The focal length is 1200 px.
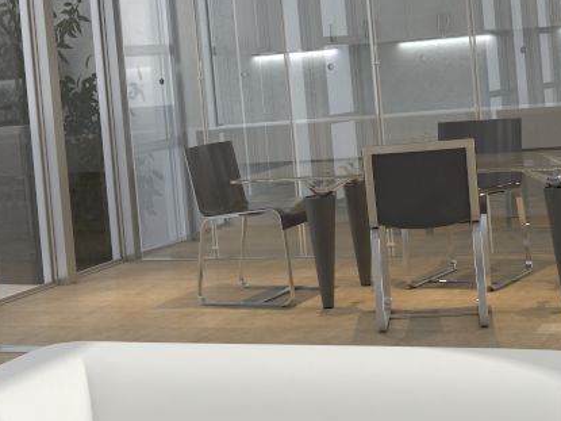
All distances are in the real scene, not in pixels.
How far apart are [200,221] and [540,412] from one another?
657 centimetres

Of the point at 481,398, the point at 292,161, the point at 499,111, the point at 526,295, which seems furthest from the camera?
the point at 292,161

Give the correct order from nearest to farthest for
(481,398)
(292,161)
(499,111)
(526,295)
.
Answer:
(481,398)
(526,295)
(499,111)
(292,161)

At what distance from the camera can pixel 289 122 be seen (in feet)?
27.7

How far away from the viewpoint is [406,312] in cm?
642

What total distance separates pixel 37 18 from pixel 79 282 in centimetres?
183

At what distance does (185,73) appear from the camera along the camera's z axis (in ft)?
28.5

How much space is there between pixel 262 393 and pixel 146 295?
507 cm

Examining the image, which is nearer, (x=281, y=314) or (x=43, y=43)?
(x=281, y=314)

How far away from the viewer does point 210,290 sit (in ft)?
24.8

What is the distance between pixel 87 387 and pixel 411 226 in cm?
337

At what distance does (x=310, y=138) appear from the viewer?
8.40 m

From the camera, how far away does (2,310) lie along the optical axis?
7.46m

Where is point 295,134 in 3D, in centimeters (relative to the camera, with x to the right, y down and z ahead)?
(10, -54, 845)

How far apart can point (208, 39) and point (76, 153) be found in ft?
4.11

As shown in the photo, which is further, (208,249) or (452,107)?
(208,249)

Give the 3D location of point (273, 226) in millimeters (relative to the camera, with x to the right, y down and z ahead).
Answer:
(-49, 112, 8601)

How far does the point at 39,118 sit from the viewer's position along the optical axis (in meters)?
8.12

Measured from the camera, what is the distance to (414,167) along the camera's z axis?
5808mm

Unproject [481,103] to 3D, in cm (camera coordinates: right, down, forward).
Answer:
(133, -71, 790)

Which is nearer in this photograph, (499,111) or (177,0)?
(499,111)

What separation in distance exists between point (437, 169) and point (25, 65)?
11.1 ft

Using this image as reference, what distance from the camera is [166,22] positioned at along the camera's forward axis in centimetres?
869
